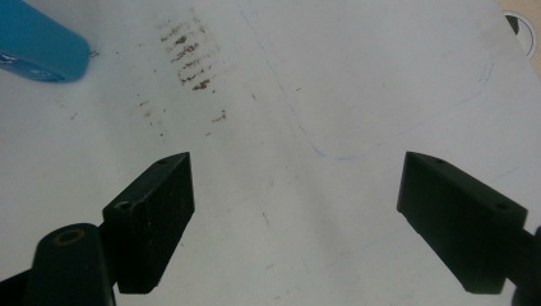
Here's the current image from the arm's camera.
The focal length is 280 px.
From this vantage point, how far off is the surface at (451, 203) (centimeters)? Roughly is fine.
8 cm
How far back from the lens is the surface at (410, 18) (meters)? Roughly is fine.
0.24 m
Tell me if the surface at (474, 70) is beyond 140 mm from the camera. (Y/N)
Y
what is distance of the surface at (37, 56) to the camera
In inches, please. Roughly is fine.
8 in
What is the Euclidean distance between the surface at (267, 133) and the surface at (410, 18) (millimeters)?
161 mm
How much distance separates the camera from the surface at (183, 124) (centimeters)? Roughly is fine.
24 cm
